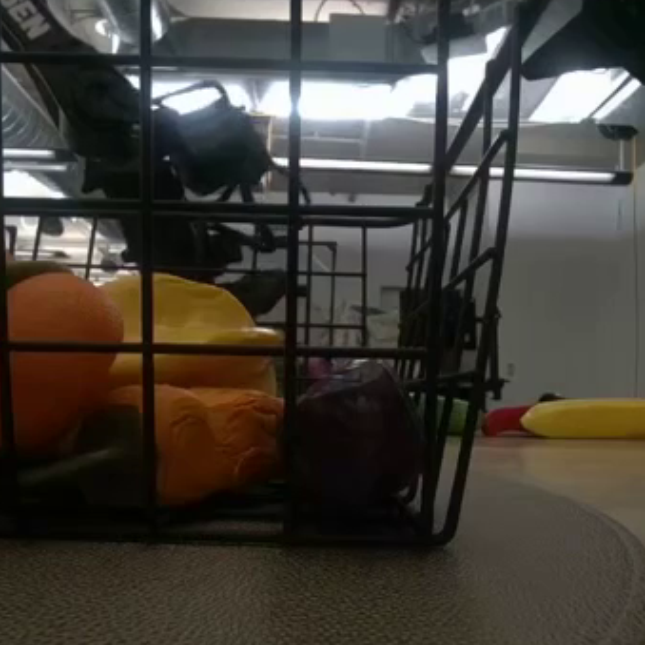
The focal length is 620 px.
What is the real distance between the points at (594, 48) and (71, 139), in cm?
38.1
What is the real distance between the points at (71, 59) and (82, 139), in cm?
5.7
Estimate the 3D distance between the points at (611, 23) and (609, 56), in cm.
2.0
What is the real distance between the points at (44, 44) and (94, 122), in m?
0.07
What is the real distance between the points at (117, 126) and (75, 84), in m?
0.04
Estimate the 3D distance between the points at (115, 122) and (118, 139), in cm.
1.5
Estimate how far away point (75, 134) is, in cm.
47.6
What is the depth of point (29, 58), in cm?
46.3
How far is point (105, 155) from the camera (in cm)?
50.9
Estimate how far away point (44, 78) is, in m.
0.46
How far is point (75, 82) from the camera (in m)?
0.46
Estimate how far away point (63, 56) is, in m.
0.46
